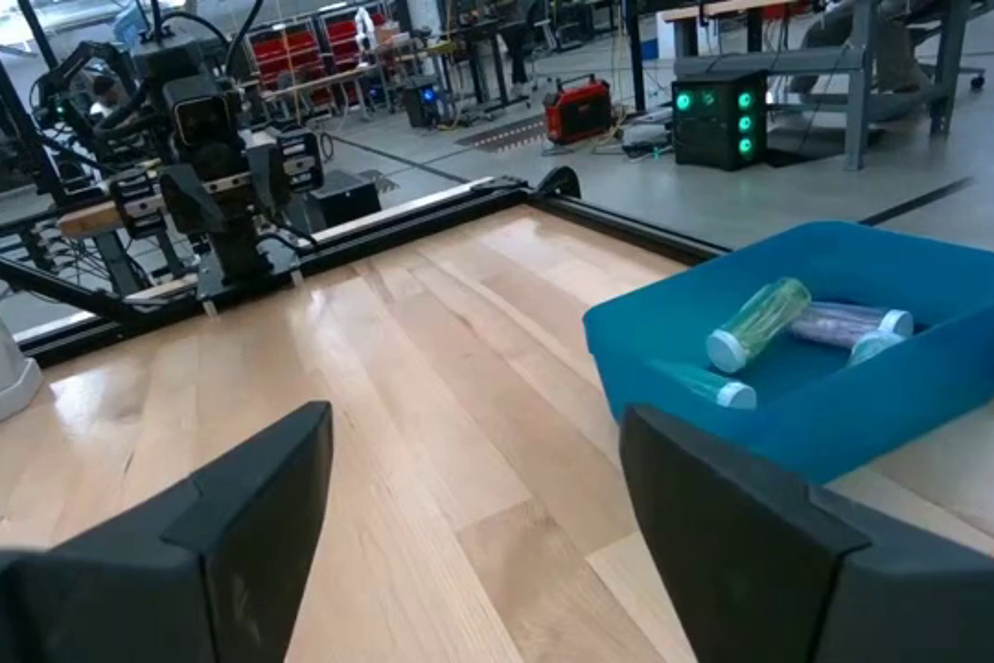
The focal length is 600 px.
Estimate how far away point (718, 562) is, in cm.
7.6
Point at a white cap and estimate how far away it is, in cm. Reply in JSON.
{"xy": [726, 350], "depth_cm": 36.2}
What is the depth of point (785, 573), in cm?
6.4
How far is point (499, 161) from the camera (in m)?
3.59
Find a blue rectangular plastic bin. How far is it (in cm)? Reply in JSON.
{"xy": [836, 415], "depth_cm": 25.8}
